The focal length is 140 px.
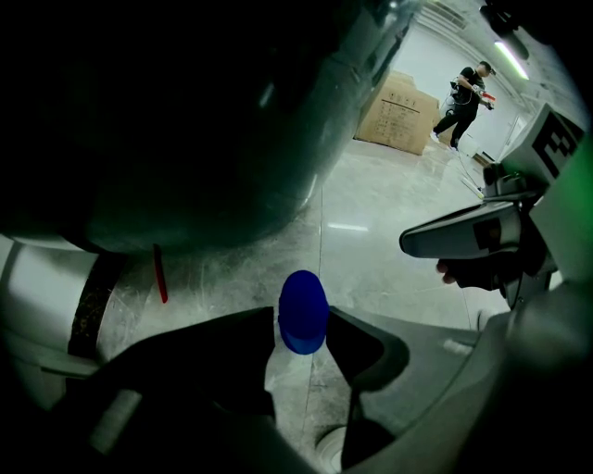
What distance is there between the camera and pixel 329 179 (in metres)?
0.481

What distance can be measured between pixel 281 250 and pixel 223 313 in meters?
0.172

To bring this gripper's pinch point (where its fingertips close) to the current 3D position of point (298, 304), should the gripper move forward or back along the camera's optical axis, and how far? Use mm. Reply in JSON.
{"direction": "back", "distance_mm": 28}

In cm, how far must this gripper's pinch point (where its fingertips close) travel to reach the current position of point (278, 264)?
18.3

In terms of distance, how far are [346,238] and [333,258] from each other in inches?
2.63

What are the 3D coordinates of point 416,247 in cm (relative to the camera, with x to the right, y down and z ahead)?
(10.4, 0.7, 10.2)

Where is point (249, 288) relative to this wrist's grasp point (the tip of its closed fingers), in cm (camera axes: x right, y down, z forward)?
(-10.1, 4.2, 14.5)

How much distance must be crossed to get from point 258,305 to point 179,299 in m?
0.182

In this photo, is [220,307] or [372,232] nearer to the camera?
[220,307]

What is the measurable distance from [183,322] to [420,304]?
18.97 inches

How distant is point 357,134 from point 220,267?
1096mm

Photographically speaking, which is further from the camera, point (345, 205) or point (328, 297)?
point (345, 205)

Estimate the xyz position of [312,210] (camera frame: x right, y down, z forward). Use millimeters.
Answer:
(41, -79, 379)

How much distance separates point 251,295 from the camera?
0.810 feet

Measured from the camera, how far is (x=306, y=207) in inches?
15.22

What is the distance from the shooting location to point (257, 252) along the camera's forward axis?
0.994ft

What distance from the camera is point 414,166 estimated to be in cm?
63.1

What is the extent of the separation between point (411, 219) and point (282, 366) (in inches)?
19.62

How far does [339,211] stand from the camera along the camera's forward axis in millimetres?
378

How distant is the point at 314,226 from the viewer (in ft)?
1.133

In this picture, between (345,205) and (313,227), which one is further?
(345,205)

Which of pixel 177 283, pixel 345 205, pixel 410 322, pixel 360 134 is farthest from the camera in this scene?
pixel 360 134

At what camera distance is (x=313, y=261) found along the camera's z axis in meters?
0.290

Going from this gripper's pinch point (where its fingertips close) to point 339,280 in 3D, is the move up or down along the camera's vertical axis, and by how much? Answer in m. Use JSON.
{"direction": "down", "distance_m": 0.027}

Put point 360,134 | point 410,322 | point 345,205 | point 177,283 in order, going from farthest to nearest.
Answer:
point 360,134
point 345,205
point 177,283
point 410,322

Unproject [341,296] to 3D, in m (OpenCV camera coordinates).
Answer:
(0.081, 0.107, 0.245)

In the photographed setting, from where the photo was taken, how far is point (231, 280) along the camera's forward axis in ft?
0.864
